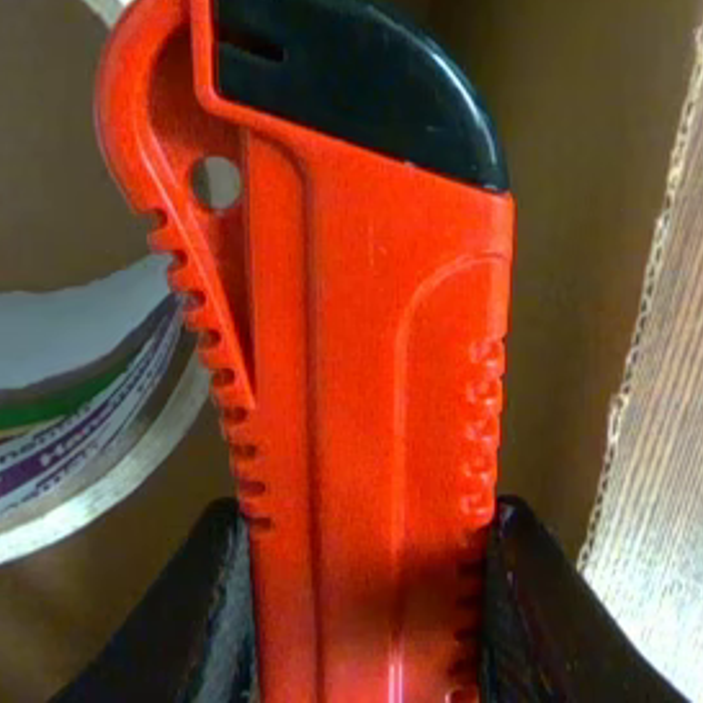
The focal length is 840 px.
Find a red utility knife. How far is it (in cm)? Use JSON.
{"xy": [341, 276], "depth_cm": 7.3}
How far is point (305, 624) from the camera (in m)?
0.09
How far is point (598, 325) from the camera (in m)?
0.10
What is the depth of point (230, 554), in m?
0.08
